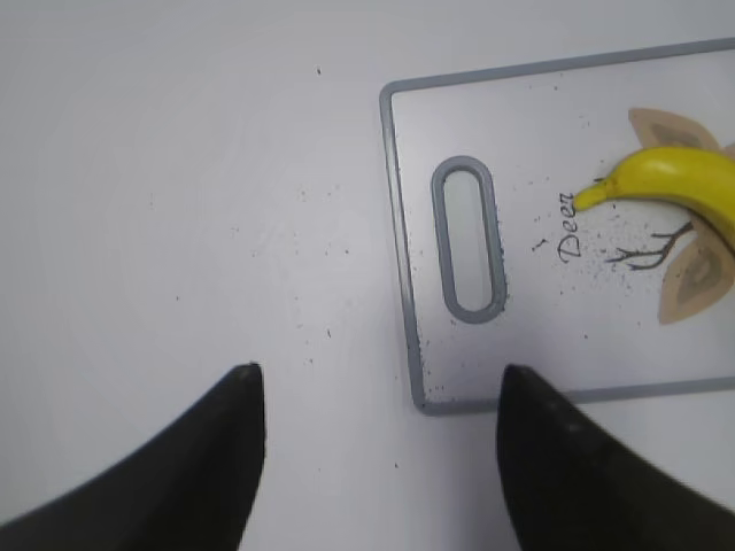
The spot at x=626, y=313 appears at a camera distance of 36.1 cm.
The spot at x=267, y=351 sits 38.4 cm from the camera.
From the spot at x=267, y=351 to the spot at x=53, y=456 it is 16.5 cm.
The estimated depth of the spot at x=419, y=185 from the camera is 37.5 cm.
